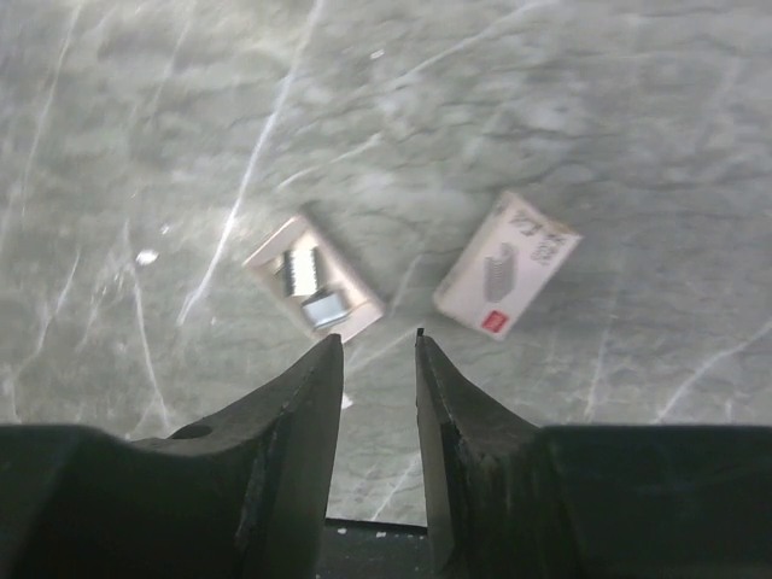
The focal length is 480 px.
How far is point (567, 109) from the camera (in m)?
0.18
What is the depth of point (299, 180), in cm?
18.7
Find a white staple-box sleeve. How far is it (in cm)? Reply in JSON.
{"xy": [507, 281], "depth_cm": 18.4}
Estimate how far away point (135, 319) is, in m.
0.21
